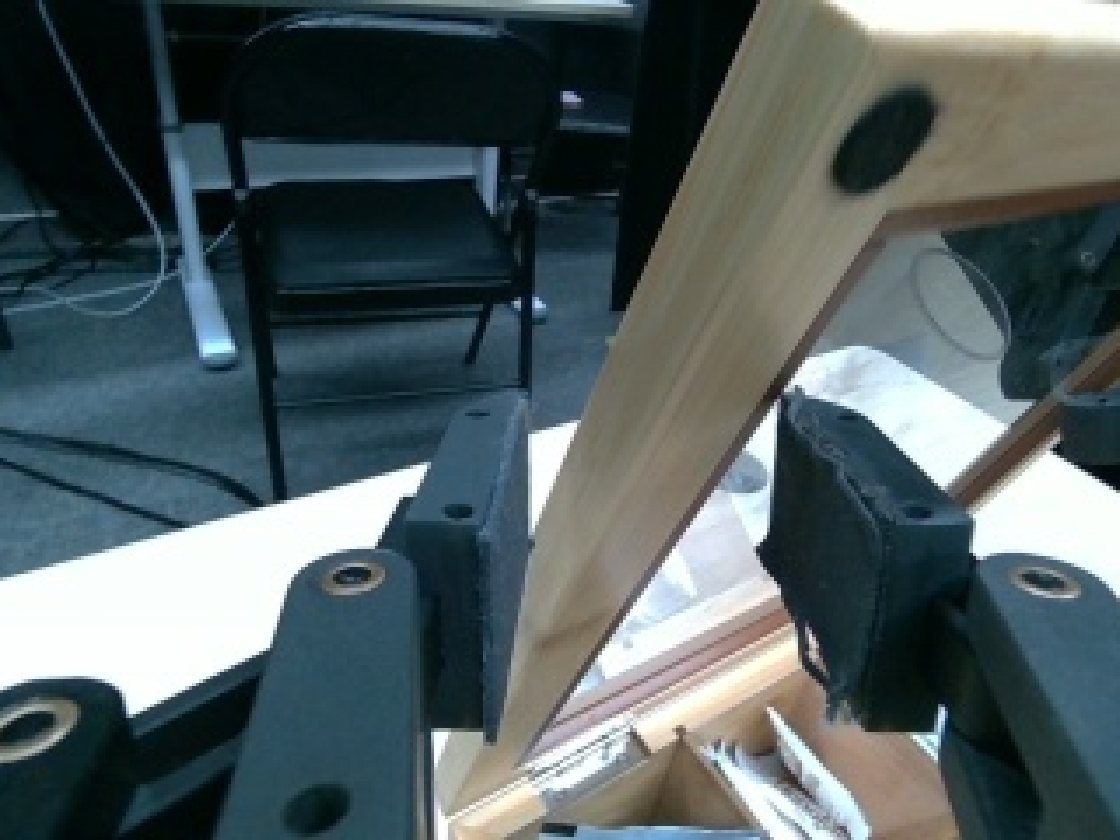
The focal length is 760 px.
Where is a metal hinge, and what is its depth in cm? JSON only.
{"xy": [568, 775], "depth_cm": 23.6}
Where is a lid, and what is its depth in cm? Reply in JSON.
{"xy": [918, 82], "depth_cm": 6.1}
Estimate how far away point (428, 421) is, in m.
1.556
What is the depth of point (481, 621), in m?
0.076
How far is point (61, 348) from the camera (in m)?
1.575
